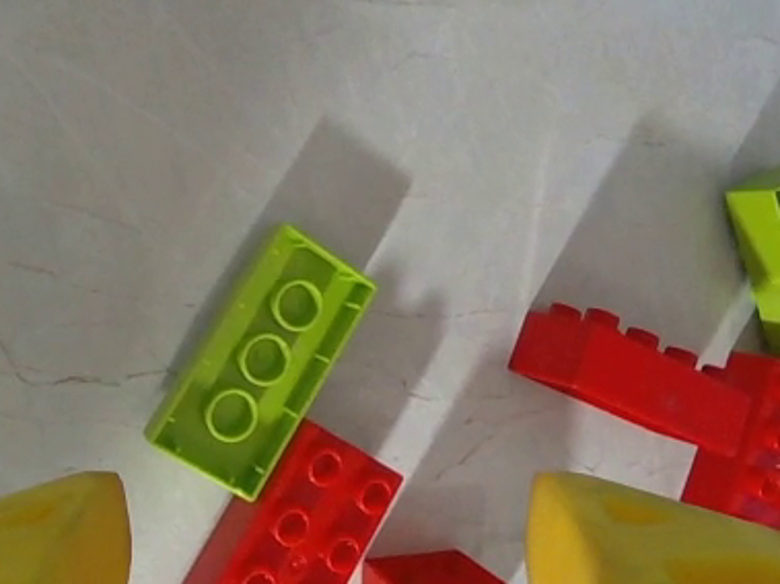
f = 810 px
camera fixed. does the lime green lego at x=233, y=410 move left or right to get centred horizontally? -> right
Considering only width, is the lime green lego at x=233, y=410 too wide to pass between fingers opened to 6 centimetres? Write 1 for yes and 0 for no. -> 0
